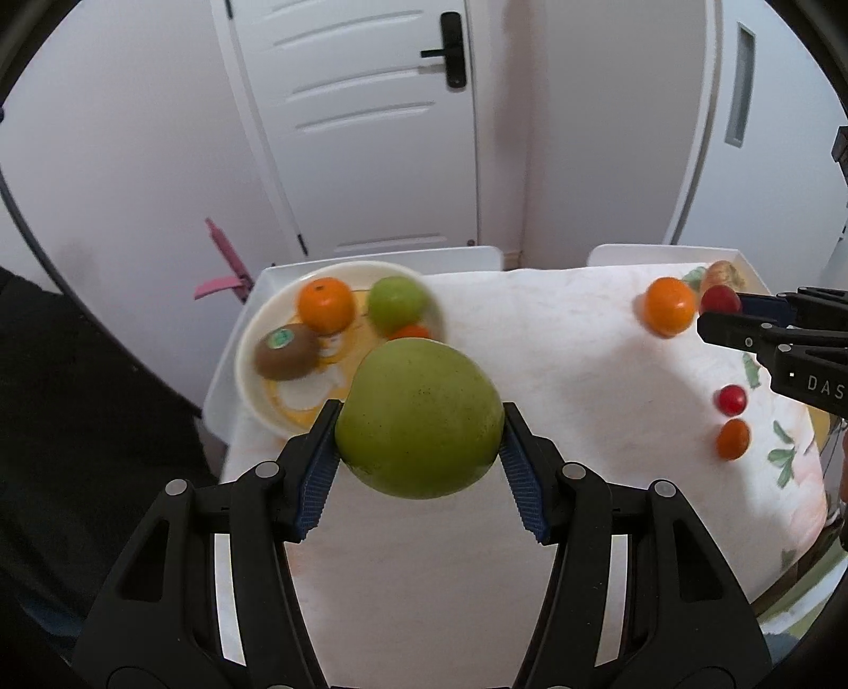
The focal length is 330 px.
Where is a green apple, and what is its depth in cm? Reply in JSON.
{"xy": [398, 305], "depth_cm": 27.6}
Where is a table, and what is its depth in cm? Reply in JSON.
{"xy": [556, 372], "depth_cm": 26.4}
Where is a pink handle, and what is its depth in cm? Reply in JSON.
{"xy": [231, 257], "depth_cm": 44.0}
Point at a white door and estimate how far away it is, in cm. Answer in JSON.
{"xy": [365, 121], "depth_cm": 94.2}
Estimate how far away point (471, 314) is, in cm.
31.7
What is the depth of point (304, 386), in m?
0.273
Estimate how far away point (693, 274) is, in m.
0.314
